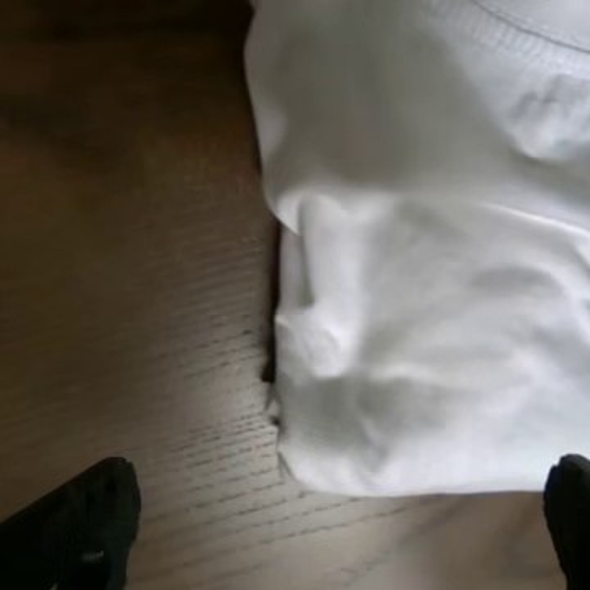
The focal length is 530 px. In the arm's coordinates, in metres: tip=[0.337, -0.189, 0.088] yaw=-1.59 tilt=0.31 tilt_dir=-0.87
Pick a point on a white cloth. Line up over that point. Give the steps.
White cloth: at (502, 136)
Going straight down, the gripper lands at: (283, 341)
Error right in the image ≈ 0.066 m
Error up in the image ≈ 0.063 m
Image right, in the arm's axes = (cos(yaw), sin(yaw)) = (cos(-1.59), sin(-1.59)) = (-0.019, -1.000)
Image up, in the arm's axes = (-sin(yaw), cos(yaw)) = (1.000, -0.019)
Move = error right × image right + error up × image up = 0.066 × (-0.019, -1.000) + 0.063 × (1.000, -0.019) = (0.062, -0.067) m
Target = tip + move = (0.337, -0.189) + (0.062, -0.067) = (0.399, -0.256) m
Length of the move = √(0.062² + (-0.067)²) = 0.091 m
Already lined up (within 0.02 m)? 0.091 ≥ 0.02, so no
